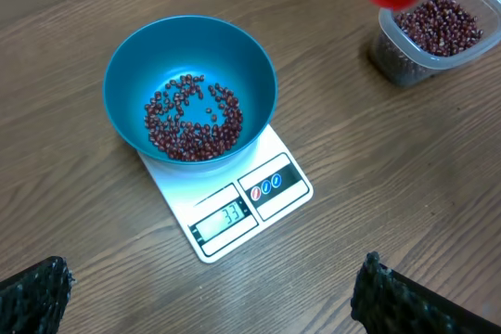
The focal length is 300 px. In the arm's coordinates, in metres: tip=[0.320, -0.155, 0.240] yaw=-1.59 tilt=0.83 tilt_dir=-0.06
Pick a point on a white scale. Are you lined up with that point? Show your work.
White scale: at (230, 196)
Where the gripper would land if lowered vertically: (205, 282)
Offset right in the image ~ 0.026 m
Offset up in the image ~ 0.091 m
Image right, in the arm's axes = (cos(yaw), sin(yaw)) = (cos(-1.59), sin(-1.59)) = (-0.019, -1.000)
Image up, in the arm's axes = (-sin(yaw), cos(yaw)) = (1.000, -0.019)
Move = offset right * image right + offset up * image up = 0.026 * (-0.019, -1.000) + 0.091 * (1.000, -0.019) = (0.091, -0.028) m
Goal = tip + move = (0.320, -0.155) + (0.091, -0.028) = (0.411, -0.183) m
Distance to move = sqrt(0.091**2 + (-0.028)**2) = 0.095 m
Lined up (within 0.02 m)? 0.095 >= 0.02, so no
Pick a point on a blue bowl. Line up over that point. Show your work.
Blue bowl: at (191, 44)
Where the gripper would land if lowered vertically: (205, 282)
Offset right in the image ~ -0.022 m
Offset up in the image ~ 0.250 m
Image right, in the arm's axes = (cos(yaw), sin(yaw)) = (cos(-1.59), sin(-1.59)) = (-0.019, -1.000)
Image up, in the arm's axes = (-sin(yaw), cos(yaw)) = (1.000, -0.019)
Move = offset right * image right + offset up * image up = -0.022 * (-0.019, -1.000) + 0.250 * (1.000, -0.019) = (0.250, 0.017) m
Goal = tip + move = (0.320, -0.155) + (0.250, 0.017) = (0.570, -0.138) m
Distance to move = sqrt(0.250**2 + 0.017**2) = 0.251 m
Lined up before moving (within 0.02 m)? 0.251 >= 0.02, so no
